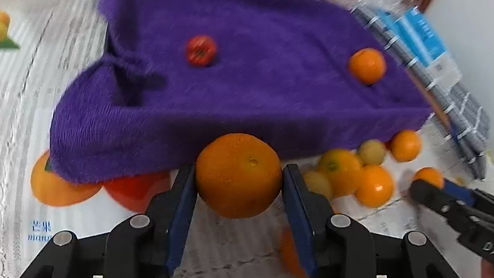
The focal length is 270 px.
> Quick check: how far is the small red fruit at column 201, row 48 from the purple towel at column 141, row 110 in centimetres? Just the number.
9.1
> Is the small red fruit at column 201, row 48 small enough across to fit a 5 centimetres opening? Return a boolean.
true
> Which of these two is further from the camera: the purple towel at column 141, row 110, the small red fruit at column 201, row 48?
small red fruit
